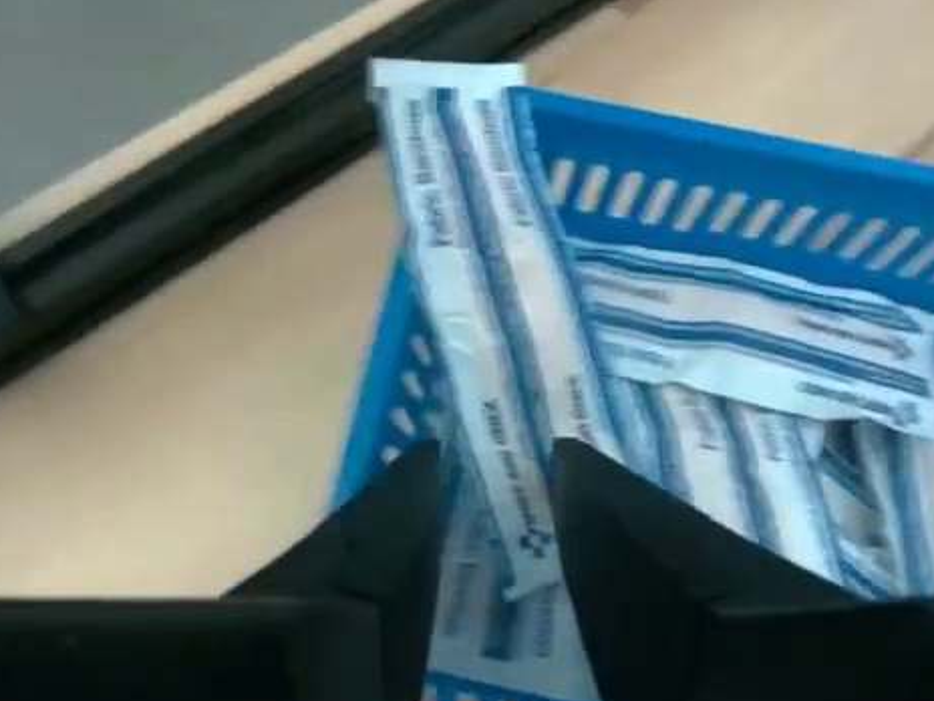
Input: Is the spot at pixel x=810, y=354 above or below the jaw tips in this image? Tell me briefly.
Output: The spot at pixel x=810, y=354 appears above the jaw tips in the image.
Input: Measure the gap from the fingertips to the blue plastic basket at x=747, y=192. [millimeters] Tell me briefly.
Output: My estimate: 72 mm.
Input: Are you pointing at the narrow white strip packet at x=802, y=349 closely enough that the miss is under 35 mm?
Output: No
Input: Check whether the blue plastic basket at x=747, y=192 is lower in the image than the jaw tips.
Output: No.
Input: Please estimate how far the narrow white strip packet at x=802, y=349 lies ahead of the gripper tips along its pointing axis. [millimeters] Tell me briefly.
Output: 35 mm forward.
